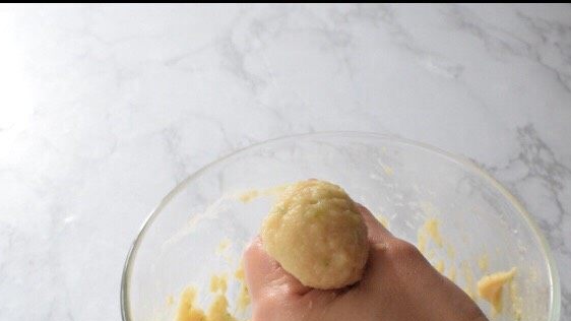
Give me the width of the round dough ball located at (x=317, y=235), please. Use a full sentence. Edge to edge, the round dough ball located at (x=317, y=235) spans 4.4cm.
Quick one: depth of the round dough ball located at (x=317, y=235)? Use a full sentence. The camera is separated from the round dough ball located at (x=317, y=235) by 56.7cm.
